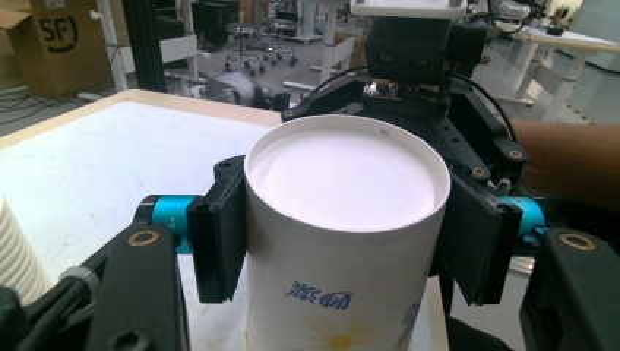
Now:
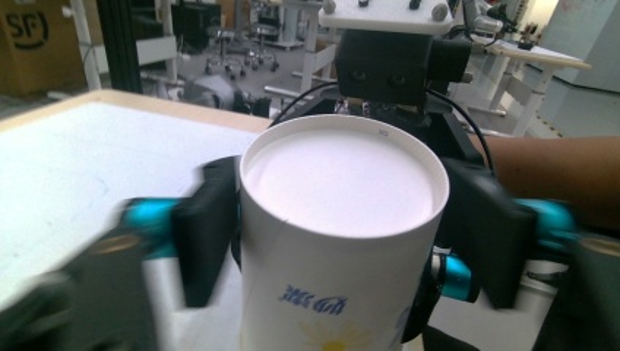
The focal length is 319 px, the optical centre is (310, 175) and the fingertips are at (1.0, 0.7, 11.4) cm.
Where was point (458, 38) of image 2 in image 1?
[477, 23]
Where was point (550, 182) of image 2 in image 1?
[578, 166]
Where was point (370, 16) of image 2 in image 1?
[395, 4]
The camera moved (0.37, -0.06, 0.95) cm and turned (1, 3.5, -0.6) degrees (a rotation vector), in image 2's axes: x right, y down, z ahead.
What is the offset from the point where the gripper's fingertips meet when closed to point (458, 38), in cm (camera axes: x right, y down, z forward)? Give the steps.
Same point in image 1: (477, 23)
Lens distortion: small
Corrected for the turn = (477, 23) rotated by (-1, -3.5, 0.6) degrees = (453, 36)
Parallax in x = 453 − 458 = -5 px, too small to triangulate
Estimated depth ≈ 14.6 cm
Right of the camera = (x − centre x) × depth / focal length = (458 − 310) × 14.6 / 319 = 6.8 cm
Down from the camera = (y − centre y) × depth / focal length = (38 − 175) × 14.6 / 319 = -6.3 cm
Offset = (right, down, depth) − fingertips = (6.8, -6.3, 14.6) − (1.0, 0.7, 11.4) = (5.8, -7.0, 3.2) cm
Between the fingers? no
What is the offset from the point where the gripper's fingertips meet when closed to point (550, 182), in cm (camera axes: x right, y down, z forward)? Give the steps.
Same point in image 1: (578, 166)
Lens distortion: small
Corrected for the turn = (578, 166) rotated by (-1, -3.5, 0.6) degrees = (546, 174)
Parallax in y = 174 − 182 = -8 px, too small to triangulate
Estimated depth ≈ 25.7 cm
Right of the camera ≈ 19.6 cm
Down from the camera ≈ 0.6 cm
Offset = (right, down, depth) − fingertips = (19.6, 0.6, 25.7) − (1.0, 0.7, 11.4) = (18.6, -0.1, 14.3) cm
Between the fingers? no
